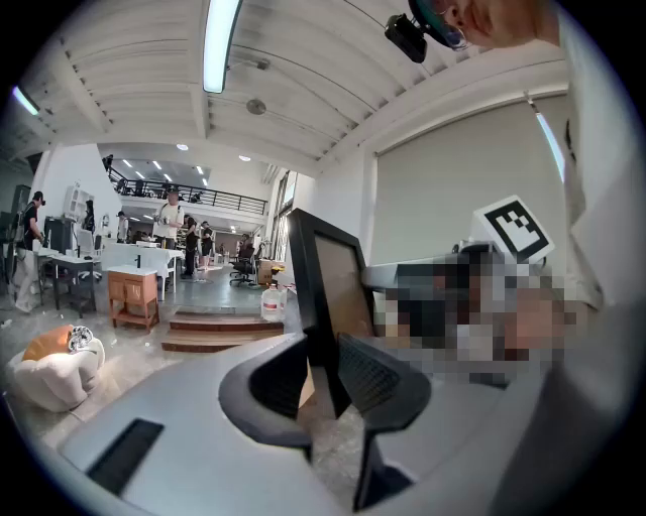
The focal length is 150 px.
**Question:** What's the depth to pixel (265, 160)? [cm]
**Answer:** It's about 214.9 cm away.

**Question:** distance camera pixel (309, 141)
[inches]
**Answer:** The depth is 78.5 in.

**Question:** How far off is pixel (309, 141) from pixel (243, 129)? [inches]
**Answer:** I'd say 39.6 in.

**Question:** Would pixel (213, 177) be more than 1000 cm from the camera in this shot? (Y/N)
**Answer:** N

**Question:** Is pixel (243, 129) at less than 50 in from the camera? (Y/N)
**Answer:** N

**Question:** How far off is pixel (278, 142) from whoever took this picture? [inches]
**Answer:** I'd say 79.6 in.

